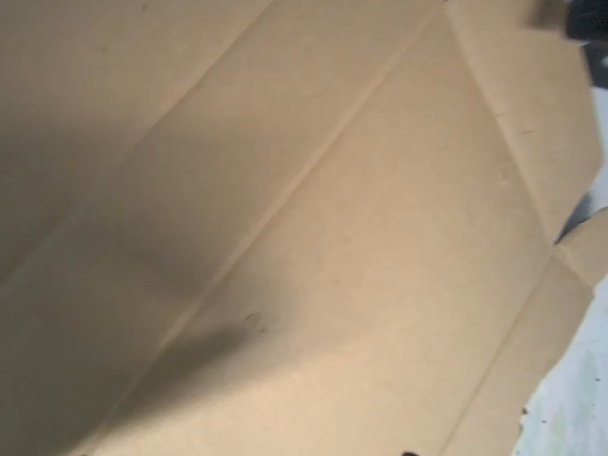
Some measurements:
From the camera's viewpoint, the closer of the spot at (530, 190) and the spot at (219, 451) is the spot at (219, 451).
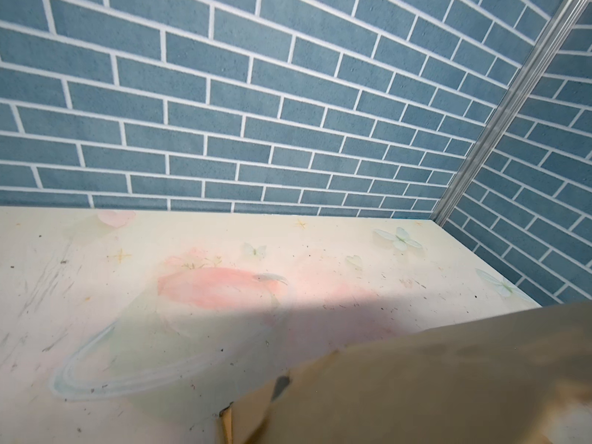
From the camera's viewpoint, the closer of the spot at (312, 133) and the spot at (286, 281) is the spot at (286, 281).
